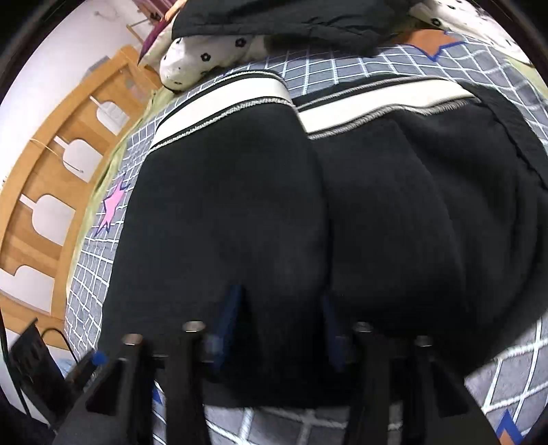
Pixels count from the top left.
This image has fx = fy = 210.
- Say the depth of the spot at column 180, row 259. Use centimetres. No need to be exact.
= 13
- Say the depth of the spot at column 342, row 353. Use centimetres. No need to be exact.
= 6
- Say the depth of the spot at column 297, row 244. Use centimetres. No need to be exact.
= 11
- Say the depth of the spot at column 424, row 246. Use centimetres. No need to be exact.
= 9
